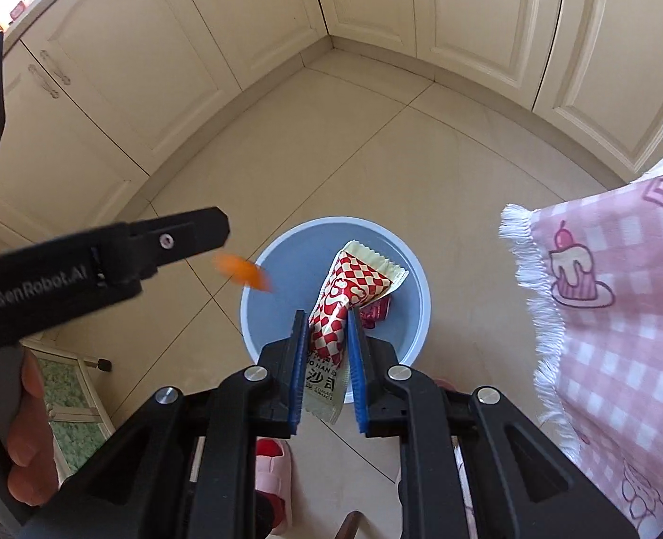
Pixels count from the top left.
How far into the scene is the point at <273, 25>, counting from the camera? No need to be exact. Answer: About 709 mm
From the camera's point of view, is the point at <464, 329> or the point at <303, 267> farther away? Answer: The point at <464, 329>
Which has the larger distance to the camera, the point at <398, 257> or the point at <403, 172>? Answer: The point at <403, 172>
